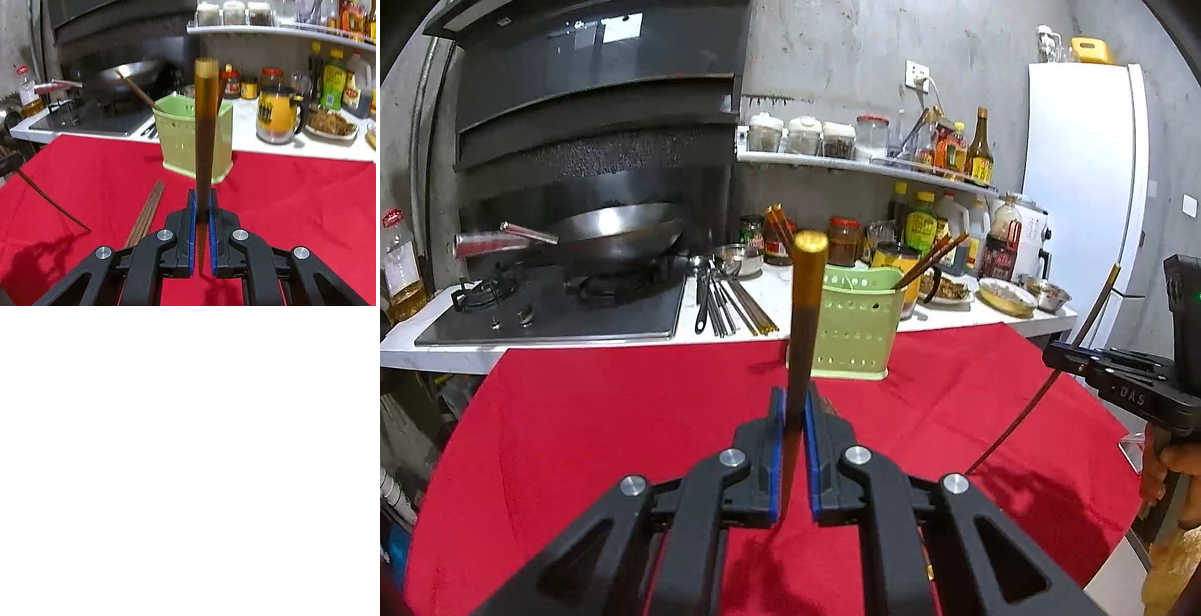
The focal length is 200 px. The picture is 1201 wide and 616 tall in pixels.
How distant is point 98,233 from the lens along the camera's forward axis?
0.29 metres

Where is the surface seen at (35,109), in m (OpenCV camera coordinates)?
(-1.046, -0.281, 1.033)

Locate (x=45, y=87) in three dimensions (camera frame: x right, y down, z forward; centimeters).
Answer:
(-49.2, -21.5, 52.1)

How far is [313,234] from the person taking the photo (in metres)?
0.24

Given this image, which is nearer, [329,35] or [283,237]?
[283,237]

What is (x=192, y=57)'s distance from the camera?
777 millimetres

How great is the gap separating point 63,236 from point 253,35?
0.85 m

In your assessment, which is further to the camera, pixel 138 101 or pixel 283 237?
pixel 138 101

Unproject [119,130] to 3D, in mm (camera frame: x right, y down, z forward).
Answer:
(-214, -68, 591)

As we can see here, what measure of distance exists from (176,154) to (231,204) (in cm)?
14.2

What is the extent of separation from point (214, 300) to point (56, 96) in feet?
5.00

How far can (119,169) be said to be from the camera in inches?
17.20

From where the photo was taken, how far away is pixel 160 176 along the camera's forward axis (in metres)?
0.40

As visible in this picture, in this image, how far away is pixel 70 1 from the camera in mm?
687

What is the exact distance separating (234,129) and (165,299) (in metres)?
0.46

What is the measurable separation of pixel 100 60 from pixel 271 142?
940 millimetres

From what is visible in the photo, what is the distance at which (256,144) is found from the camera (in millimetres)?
474

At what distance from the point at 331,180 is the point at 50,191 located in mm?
622

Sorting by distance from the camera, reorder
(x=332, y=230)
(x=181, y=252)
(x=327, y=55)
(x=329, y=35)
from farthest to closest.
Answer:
(x=327, y=55) → (x=329, y=35) → (x=332, y=230) → (x=181, y=252)

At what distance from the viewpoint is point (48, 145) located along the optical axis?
57.4 cm

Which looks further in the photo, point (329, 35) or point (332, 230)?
point (329, 35)

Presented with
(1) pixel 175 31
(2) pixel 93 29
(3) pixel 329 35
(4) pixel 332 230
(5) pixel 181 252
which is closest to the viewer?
(5) pixel 181 252

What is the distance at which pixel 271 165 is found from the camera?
39.3 cm
